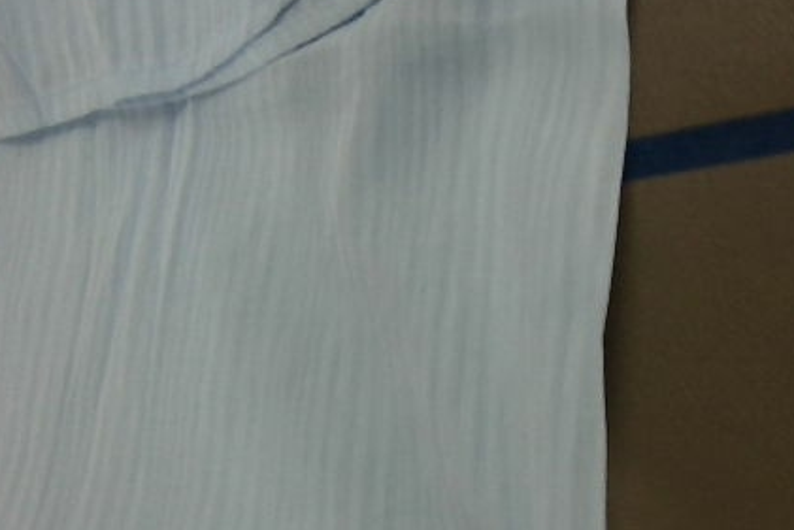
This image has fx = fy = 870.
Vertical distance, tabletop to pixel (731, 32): 0.0cm.
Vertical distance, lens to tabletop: 20.4cm.
